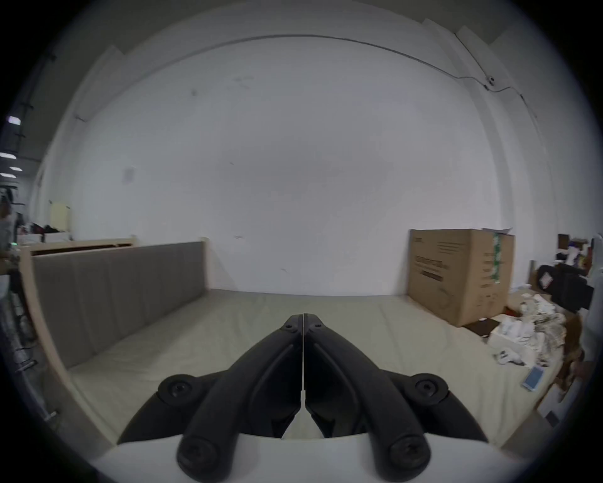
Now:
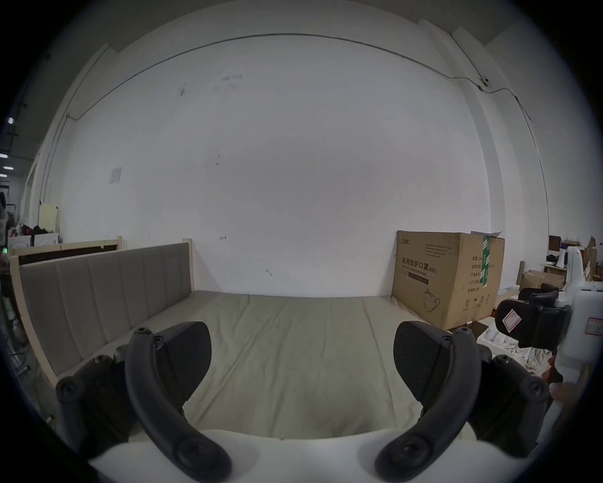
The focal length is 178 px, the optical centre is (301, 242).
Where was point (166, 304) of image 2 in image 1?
[182, 302]
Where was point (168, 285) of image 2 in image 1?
[184, 283]
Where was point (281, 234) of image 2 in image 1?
[296, 233]
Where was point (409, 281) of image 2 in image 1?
[423, 279]
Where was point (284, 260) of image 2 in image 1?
[299, 259]
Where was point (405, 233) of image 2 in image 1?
[418, 231]
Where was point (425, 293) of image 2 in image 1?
[438, 290]
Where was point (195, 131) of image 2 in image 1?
[209, 133]
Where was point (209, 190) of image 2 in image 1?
[224, 190]
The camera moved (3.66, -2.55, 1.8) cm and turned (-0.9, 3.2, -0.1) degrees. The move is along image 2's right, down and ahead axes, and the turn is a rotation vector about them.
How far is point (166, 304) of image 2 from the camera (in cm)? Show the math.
Match in image 1: (182, 302)
Lens distortion: too large to triangulate
Depth by eye ≈ 81.2 cm
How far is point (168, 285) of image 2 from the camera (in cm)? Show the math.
Match in image 1: (184, 283)
Lens distortion: too large to triangulate
Depth by eye ≈ 85.5 cm
